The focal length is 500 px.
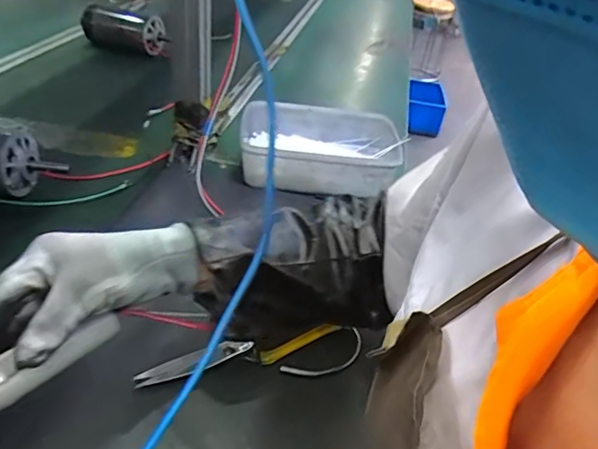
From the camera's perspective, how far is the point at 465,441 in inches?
8.68

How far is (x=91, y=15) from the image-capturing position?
103.9 centimetres

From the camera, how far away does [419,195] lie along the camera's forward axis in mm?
352

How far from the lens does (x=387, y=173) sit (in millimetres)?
663

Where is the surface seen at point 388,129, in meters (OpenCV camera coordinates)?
(0.139, -0.147, 0.763)

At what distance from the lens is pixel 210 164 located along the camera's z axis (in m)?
0.711

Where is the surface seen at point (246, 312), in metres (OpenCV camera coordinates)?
(-0.042, 0.071, 0.402)

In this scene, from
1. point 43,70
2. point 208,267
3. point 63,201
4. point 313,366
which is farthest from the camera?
point 43,70

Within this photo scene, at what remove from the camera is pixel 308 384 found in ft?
1.459

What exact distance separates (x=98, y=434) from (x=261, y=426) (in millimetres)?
126

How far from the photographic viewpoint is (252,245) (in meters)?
0.392

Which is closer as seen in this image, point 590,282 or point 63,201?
point 590,282

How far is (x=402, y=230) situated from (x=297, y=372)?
0.578 ft

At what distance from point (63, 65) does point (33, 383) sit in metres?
0.834

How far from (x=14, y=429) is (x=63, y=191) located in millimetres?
322

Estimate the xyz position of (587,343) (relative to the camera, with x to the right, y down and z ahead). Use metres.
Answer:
(0.105, 0.043, 0.180)

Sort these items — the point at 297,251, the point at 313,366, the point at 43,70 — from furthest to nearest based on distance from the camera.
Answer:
the point at 43,70
the point at 313,366
the point at 297,251

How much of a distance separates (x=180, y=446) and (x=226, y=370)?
0.073m

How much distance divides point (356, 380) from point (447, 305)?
226 millimetres

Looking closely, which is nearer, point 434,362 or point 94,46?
point 434,362

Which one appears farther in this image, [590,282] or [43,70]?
[43,70]

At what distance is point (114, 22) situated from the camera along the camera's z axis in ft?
3.394

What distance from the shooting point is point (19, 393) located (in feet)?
1.080
